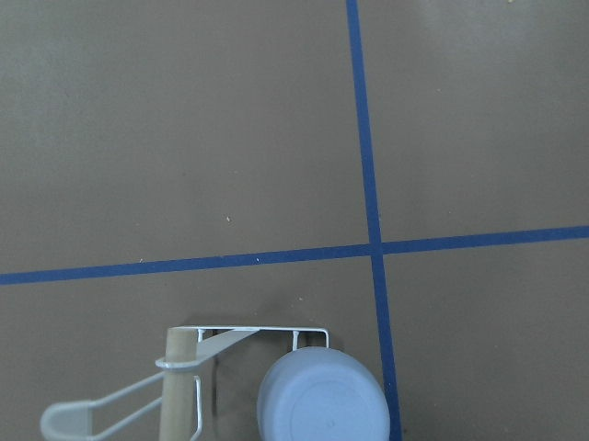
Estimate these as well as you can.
Measured from the camera, the spot at (559, 305) is 33.8 cm away.
Along the camera's viewing axis, the spot at (95, 48) is 41.7 cm out.
The spot at (317, 103) and the spot at (522, 48) sit about 18.4 cm from each other.
The camera is separated from the spot at (374, 72) by 38.3 cm.
Relative to the camera, the spot at (317, 103) sits at a depth of 38.4 cm.
